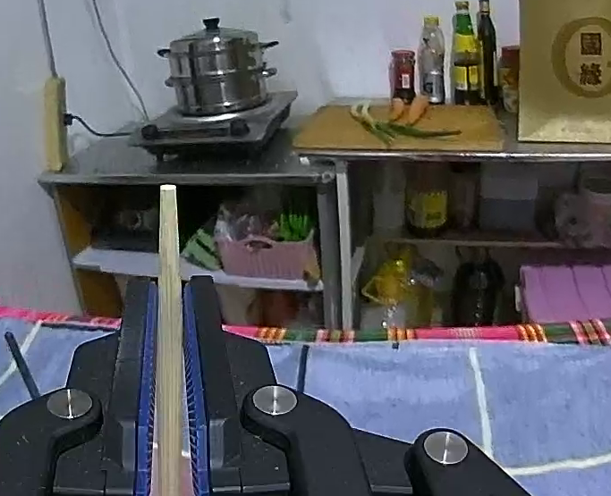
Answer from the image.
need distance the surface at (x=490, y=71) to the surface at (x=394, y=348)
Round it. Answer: 1.0 metres
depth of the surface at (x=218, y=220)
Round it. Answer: 1.3 metres
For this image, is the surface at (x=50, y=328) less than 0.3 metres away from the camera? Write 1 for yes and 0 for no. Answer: 0
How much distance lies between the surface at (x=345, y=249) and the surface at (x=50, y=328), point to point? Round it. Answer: 0.7 metres
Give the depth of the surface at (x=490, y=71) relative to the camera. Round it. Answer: 1.3 metres
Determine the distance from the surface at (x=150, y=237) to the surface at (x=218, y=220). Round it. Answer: 0.2 metres
